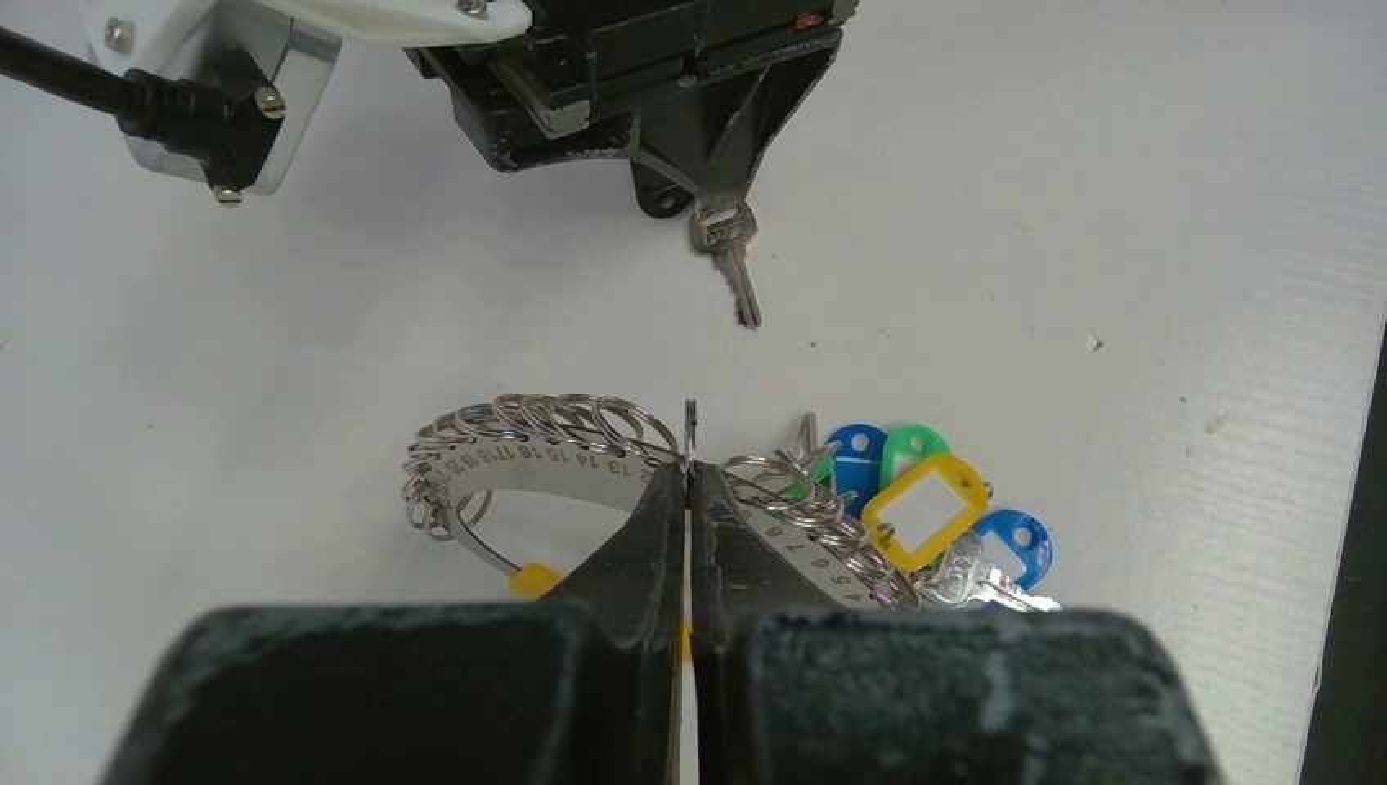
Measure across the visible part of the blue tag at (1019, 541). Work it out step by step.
Actual size ≈ 2.1 cm
Edge pixels: (995, 512), (1045, 573)
Apparent size = √((1045 - 995)² + (573 - 512)²) = 79 px
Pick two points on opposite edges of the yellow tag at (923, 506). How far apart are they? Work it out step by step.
Actual size ≈ 2.1 cm
Edge pixels: (900, 479), (953, 539)
Apparent size = √((953 - 900)² + (539 - 479)²) = 80 px
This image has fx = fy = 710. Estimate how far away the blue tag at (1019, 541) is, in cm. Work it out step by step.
Depth = focal length · actual size / apparent size = 710 · 2.1 / 79 = 18.9 cm
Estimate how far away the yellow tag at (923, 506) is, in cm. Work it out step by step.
Depth = focal length · actual size / apparent size = 710 · 2.1 / 80 = 18.6 cm
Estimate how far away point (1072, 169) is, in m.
0.232
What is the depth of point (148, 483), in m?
0.286
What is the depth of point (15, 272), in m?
0.344
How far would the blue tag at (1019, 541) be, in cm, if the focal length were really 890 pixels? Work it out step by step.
Depth = focal length · actual size / apparent size = 890 · 2.1 / 79 = 23.7 cm
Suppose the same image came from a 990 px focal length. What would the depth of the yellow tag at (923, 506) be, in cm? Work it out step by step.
Depth = focal length · actual size / apparent size = 990 · 2.1 / 80 = 26.0 cm
